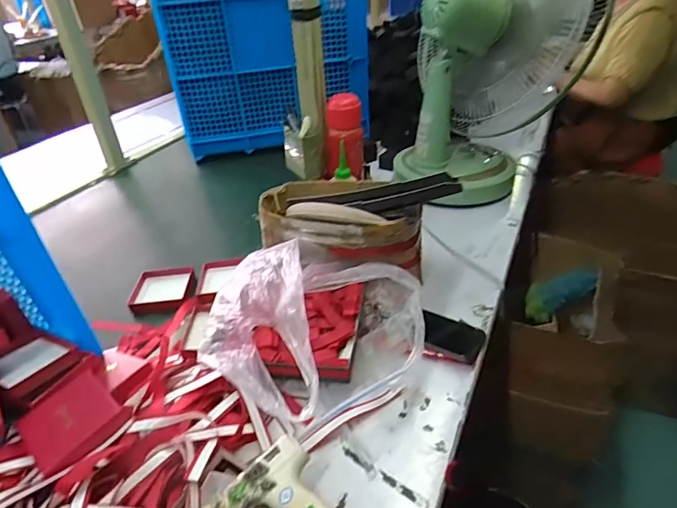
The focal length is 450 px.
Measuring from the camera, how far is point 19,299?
580 millimetres

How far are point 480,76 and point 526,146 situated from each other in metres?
0.379

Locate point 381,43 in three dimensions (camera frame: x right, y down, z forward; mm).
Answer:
(129, -635, 1375)

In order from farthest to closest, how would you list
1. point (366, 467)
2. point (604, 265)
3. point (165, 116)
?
point (165, 116) > point (604, 265) > point (366, 467)

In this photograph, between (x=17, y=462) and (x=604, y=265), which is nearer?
(x=17, y=462)

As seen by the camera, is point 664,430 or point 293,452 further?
point 664,430

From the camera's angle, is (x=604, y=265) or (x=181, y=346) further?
(x=604, y=265)

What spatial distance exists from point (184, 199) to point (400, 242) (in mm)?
655

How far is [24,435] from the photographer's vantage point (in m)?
0.496

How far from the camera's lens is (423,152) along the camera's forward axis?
0.965m

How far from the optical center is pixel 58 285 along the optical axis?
1.828ft

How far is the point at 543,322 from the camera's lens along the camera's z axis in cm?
110.0

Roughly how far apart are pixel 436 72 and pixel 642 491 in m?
1.354

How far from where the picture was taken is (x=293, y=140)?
91.5 cm

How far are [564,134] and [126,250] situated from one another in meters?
1.517

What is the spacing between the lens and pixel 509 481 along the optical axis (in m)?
1.089

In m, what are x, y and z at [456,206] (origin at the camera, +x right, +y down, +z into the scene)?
(0.249, -0.101, 0.965)

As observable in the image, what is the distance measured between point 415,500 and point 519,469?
74.2 centimetres

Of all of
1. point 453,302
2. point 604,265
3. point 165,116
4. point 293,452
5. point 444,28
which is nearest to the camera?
point 293,452

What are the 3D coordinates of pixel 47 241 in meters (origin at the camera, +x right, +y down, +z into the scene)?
(-0.640, -0.028, 0.987)

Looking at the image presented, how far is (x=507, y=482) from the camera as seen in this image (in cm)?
108.8

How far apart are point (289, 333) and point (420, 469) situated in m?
0.208

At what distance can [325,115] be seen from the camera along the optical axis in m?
0.897
